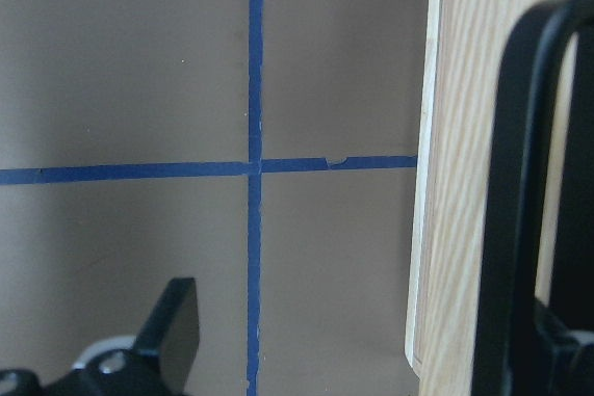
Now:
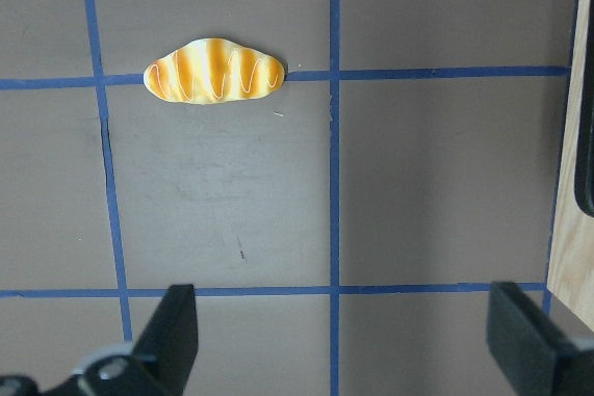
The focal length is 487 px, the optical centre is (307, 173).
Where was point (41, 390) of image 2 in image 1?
on the gripper
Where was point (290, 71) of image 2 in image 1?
out of view
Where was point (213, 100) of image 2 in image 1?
out of view
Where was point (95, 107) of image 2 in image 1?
out of view
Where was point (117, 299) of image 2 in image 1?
out of view
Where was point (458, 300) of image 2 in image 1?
out of view
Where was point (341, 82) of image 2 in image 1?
out of view
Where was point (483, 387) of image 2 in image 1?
out of view
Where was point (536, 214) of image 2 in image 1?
[225, 361]
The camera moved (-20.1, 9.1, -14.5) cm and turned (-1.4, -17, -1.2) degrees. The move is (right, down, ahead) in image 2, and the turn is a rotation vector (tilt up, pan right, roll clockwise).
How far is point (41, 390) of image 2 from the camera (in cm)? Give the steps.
In image 1: it moves with the camera, so can't triangulate
Depth by eye ≈ 9.9 cm
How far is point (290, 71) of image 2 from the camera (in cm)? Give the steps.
In image 1: out of view, so can't triangulate
Depth by eye ≈ 49.1 cm
